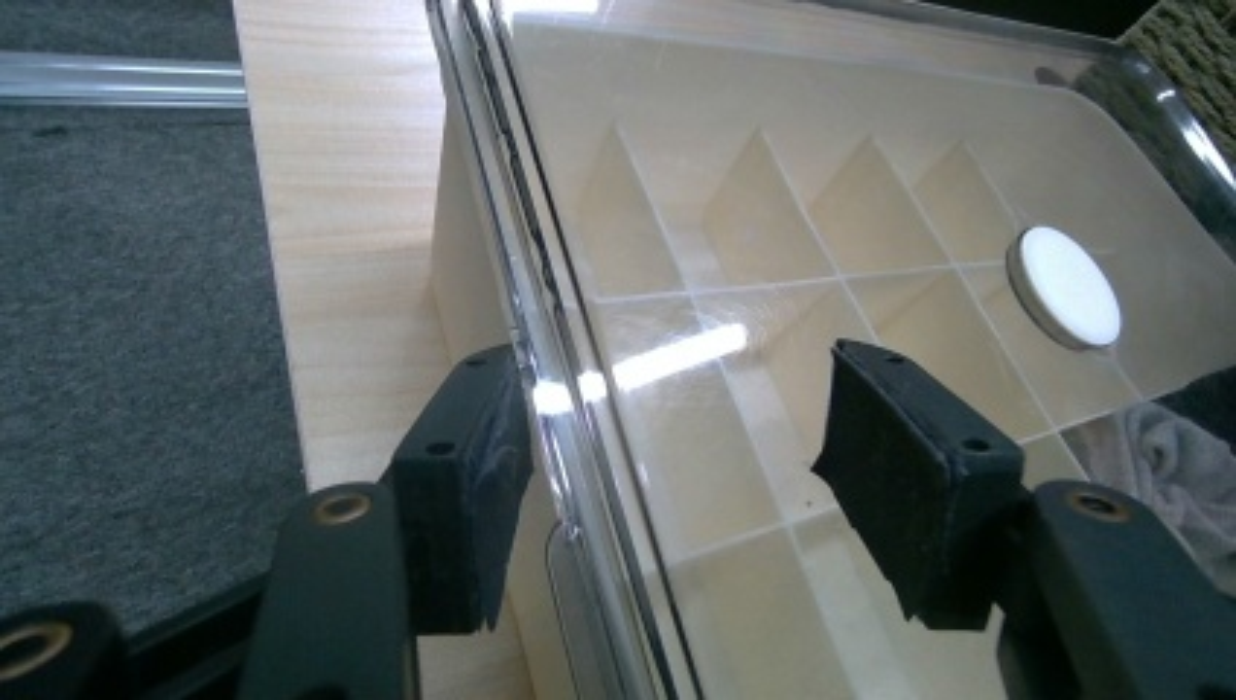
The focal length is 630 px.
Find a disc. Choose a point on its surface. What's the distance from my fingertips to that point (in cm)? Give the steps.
Where the fingertips would meet: at (673, 392), depth ≈ 11.4 cm
Disc: at (1068, 287), depth ≈ 23.9 cm
Ahead = object depth - fingertip depth = 23.9 - 11.4 = 12.5 cm
Right of the fingertips ≈ 16.1 cm
Down from the fingertips ≈ -3.1 cm
Distance = sqrt(ahead^2 + right^2 + down^2) = sqrt(12.5^2 + 16.1^2 + (-3.1)^2) = 20.6 cm
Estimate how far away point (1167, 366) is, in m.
0.237
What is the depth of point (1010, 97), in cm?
25.5
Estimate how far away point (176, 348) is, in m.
0.768
